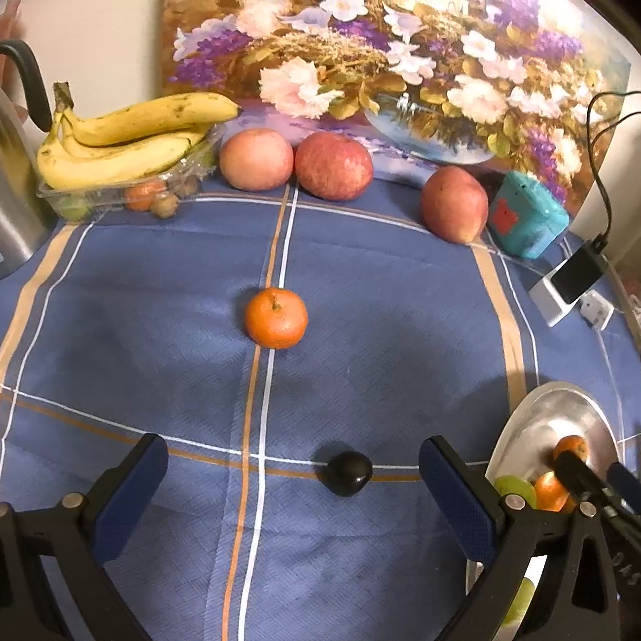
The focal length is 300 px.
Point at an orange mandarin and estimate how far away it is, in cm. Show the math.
Pixel: (276, 318)
Opposite edges: (244, 318), (307, 318)
Size in pixels = 307 - 244 = 63 px
True size ≈ 3.9 cm
Depth = focal length × true size / size in pixels = 300 × 3.9 / 63 = 18.6 cm
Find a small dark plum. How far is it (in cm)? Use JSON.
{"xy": [347, 472], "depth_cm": 14.9}
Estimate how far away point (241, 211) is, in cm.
25.3
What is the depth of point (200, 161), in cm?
22.0
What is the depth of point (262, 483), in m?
0.16
